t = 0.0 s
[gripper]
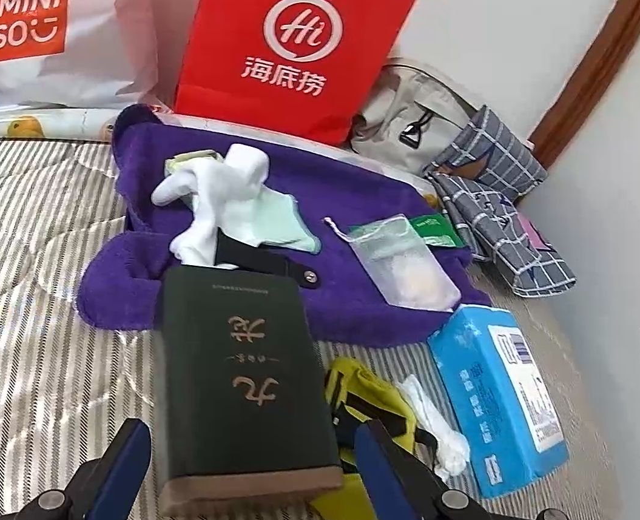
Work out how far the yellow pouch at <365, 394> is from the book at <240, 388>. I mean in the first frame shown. 11.4 centimeters
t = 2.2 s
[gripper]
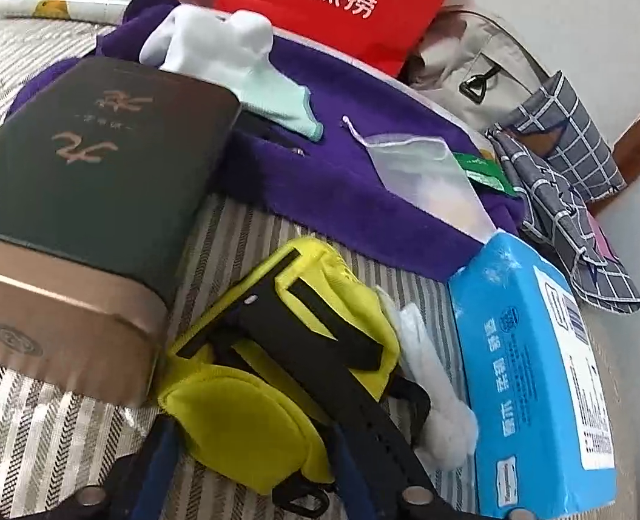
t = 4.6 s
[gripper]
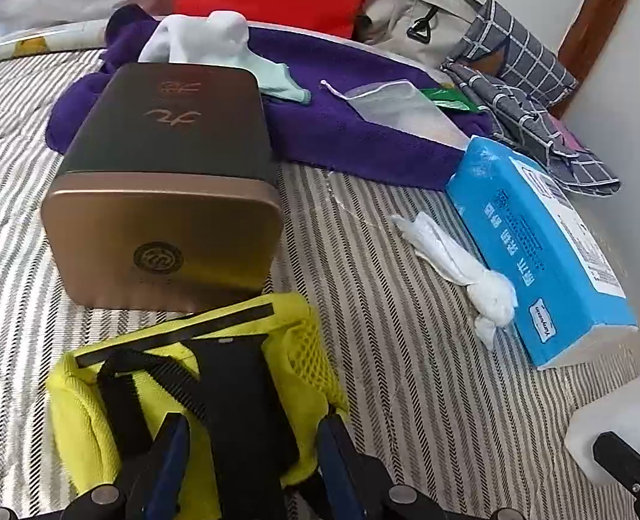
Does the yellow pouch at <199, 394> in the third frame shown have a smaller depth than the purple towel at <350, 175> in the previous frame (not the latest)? yes
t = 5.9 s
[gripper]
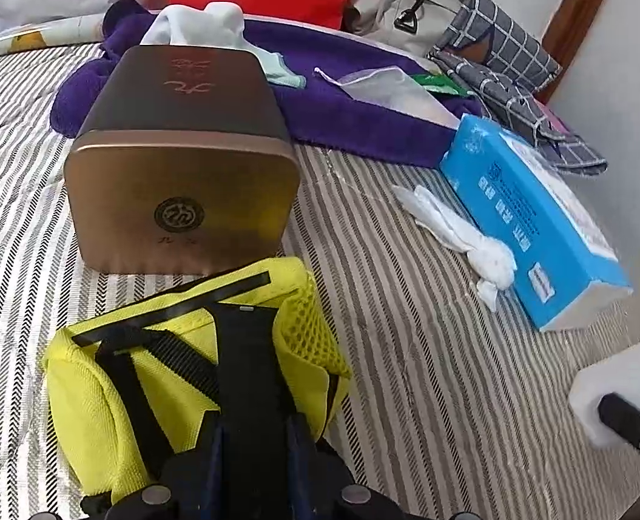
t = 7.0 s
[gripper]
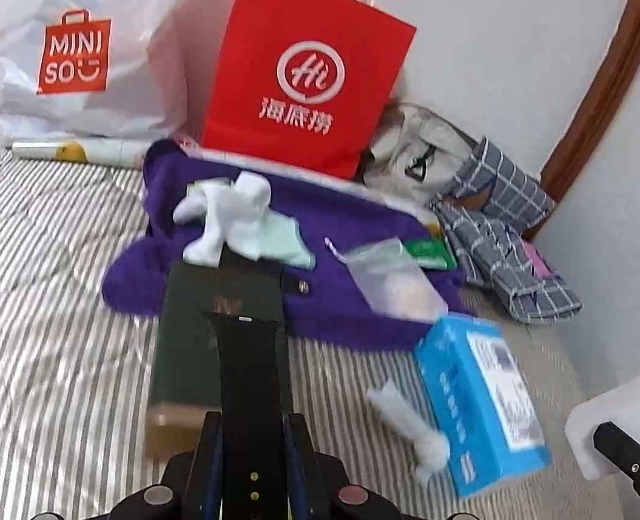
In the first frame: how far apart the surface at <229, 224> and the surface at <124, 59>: 21.6 centimeters
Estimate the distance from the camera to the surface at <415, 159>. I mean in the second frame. 28.4 centimeters
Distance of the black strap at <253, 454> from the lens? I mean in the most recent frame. 8.8 centimeters
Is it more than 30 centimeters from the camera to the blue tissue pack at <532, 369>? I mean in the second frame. no
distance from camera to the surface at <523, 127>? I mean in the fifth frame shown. 67.0 centimeters
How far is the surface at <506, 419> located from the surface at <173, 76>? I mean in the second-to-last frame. 22.3 centimeters
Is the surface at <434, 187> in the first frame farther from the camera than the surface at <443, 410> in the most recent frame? yes
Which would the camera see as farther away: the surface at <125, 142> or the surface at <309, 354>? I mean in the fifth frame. the surface at <125, 142>
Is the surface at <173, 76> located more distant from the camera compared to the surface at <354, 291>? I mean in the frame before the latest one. no
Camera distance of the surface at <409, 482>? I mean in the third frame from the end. 13.2 centimeters
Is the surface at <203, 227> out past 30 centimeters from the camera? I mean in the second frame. no
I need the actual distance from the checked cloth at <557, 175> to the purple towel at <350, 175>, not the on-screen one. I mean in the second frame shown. 39.1 centimeters
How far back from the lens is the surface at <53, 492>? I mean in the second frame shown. 7.8 centimeters
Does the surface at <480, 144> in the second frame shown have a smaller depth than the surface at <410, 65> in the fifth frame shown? yes
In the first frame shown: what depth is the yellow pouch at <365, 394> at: 23.8 centimeters
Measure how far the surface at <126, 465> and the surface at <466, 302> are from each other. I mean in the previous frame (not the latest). 18.4 centimeters
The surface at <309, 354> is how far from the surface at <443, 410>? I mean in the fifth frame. 13.0 centimeters
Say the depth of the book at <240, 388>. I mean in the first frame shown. 15.1 centimeters
